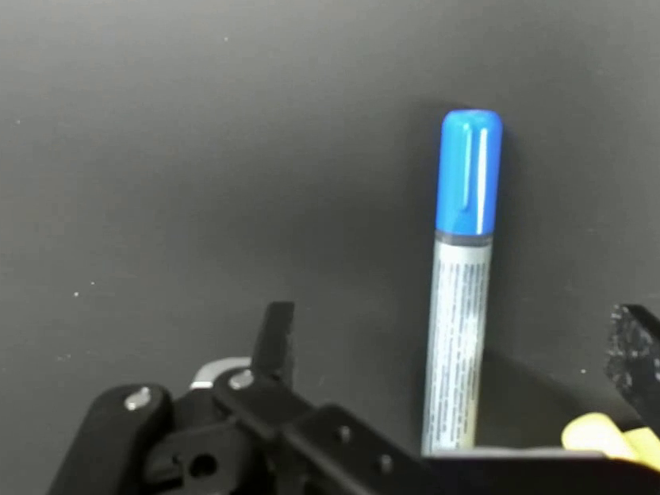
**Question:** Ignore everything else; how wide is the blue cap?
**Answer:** 1.7 cm

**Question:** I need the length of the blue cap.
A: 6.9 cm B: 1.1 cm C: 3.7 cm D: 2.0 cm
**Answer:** C

